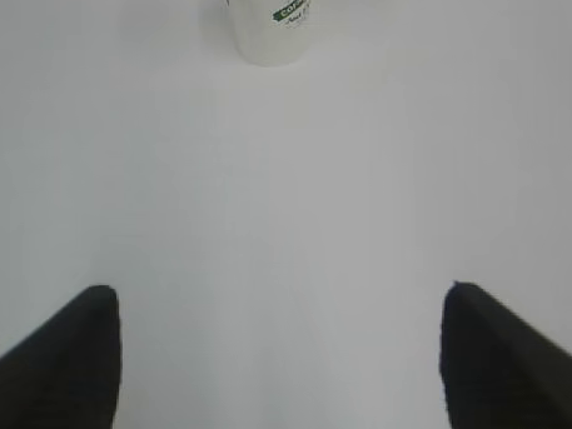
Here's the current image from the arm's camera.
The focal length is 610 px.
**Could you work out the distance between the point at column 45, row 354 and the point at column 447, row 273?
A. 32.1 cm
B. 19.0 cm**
A.

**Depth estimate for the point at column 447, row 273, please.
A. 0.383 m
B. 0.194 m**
A.

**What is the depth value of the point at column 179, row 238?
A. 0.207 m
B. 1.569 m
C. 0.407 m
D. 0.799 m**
C.

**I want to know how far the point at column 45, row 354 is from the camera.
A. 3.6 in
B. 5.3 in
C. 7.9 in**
A.

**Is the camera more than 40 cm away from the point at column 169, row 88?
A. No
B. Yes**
B.

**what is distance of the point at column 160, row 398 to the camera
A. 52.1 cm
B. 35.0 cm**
B.

